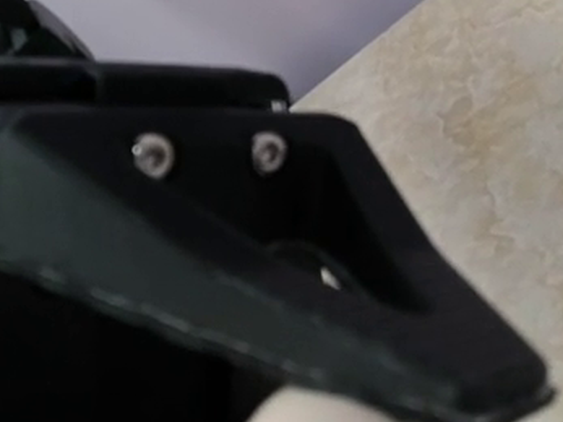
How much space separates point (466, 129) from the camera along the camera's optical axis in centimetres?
54.3

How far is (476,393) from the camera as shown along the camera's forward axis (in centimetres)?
7.9

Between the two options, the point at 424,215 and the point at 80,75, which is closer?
the point at 80,75

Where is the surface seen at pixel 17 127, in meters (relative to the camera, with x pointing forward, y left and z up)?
(0.111, 0.037, 0.012)

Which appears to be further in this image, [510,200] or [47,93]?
[510,200]

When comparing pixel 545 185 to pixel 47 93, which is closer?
pixel 47 93

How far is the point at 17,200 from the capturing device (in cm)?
11.1

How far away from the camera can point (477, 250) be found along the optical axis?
0.462 meters

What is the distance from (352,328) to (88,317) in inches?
2.33

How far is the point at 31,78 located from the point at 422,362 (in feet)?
0.273

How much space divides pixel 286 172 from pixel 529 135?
394mm

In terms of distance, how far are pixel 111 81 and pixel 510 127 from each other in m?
0.414

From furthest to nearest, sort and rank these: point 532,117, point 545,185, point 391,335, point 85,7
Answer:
point 85,7, point 532,117, point 545,185, point 391,335

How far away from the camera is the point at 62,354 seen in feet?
0.426

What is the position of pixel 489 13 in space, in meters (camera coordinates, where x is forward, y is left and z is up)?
(0.618, -0.160, 0.152)

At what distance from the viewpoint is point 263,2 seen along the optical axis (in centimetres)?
75.2

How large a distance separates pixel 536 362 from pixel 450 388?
13mm

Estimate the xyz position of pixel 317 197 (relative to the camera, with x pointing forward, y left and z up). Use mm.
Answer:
(135, -6, 2)

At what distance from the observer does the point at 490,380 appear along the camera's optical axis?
0.264ft

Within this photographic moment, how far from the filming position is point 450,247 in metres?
0.480

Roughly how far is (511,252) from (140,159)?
357 mm

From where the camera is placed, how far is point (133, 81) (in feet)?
0.461

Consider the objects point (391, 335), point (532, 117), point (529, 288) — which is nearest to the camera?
point (391, 335)
